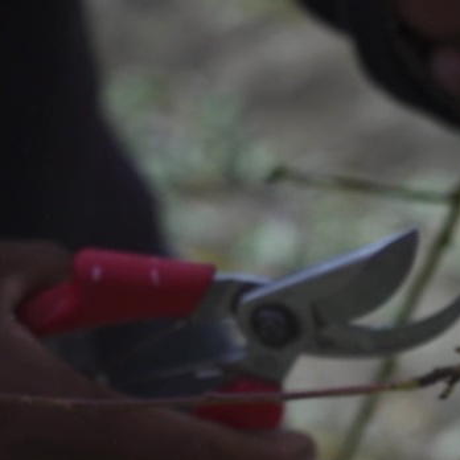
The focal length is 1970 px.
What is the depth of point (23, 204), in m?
0.81
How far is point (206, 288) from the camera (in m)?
0.75
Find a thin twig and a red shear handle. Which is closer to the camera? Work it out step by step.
Thin twig: pixel (382, 387), depth ≈ 65.2 cm
Red shear handle: pixel (116, 292), depth ≈ 73.5 cm
Compare the depths: 65.2 < 73.5
Closer: thin twig
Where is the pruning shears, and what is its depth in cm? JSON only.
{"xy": [251, 309], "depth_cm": 76.5}
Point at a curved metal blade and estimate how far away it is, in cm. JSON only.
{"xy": [344, 282], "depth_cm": 75.5}
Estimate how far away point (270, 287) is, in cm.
76.3
